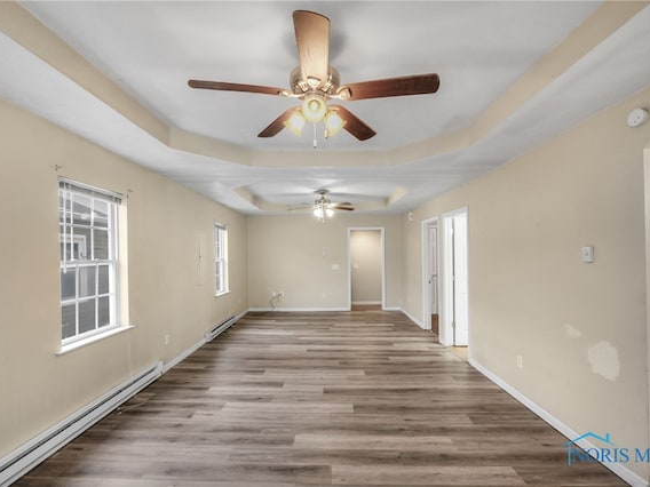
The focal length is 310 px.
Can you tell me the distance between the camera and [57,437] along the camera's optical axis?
7.29 feet

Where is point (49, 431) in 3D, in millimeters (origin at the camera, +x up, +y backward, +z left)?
(-1317, -2175, 1927)

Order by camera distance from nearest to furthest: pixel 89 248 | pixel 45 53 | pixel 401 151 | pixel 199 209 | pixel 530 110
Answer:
1. pixel 45 53
2. pixel 530 110
3. pixel 89 248
4. pixel 401 151
5. pixel 199 209

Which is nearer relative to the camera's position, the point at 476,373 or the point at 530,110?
the point at 530,110

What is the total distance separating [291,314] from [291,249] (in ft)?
5.10

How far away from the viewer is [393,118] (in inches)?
105

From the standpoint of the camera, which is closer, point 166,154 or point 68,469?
point 68,469

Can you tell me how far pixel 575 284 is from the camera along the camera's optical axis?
2327 millimetres

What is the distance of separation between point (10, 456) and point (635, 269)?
3954 millimetres

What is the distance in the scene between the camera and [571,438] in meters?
2.33

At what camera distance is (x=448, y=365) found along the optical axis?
3.97 meters

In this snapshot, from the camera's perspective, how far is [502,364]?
3269mm

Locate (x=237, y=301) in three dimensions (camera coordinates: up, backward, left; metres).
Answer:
(-1.24, -6.70, 1.88)

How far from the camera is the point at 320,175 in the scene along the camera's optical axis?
12.7ft

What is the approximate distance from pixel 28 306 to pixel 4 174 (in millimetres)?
854

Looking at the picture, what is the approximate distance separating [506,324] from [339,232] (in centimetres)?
475

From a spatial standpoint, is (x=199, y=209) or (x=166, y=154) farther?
(x=199, y=209)

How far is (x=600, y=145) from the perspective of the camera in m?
2.11

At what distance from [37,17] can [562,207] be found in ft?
11.3

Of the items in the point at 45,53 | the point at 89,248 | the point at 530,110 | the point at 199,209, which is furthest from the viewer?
the point at 199,209

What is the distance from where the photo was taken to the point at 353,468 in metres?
2.08

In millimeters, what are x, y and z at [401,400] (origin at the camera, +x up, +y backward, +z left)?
(-1512, -3014, -730)

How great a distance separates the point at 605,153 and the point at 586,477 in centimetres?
208
